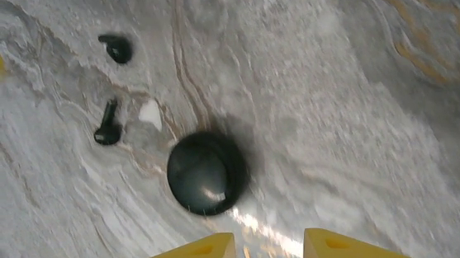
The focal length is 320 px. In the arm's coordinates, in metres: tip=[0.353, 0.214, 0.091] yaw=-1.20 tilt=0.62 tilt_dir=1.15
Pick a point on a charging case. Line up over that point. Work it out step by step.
Charging case: at (205, 173)
Where the gripper would land: (336, 191)
Offset right in the image ≈ -0.065 m
Offset up in the image ≈ 0.008 m
Image right, in the arm's axes = (cos(yaw), sin(yaw)) = (cos(-1.20), sin(-1.20)) = (0.362, -0.932)
Image up, in the arm's axes = (-sin(yaw), cos(yaw)) = (0.932, 0.362)
Move = offset right × image right + offset up × image up = -0.065 × (0.362, -0.932) + 0.008 × (0.932, 0.362) = (-0.016, 0.063) m
Target = tip + move = (0.353, 0.214) + (-0.016, 0.063) = (0.337, 0.277) m
Length of the move = √((-0.016)² + 0.063²) = 0.065 m
Lined up to begin with (within 0.02 m)? 0.065 ≥ 0.02, so no
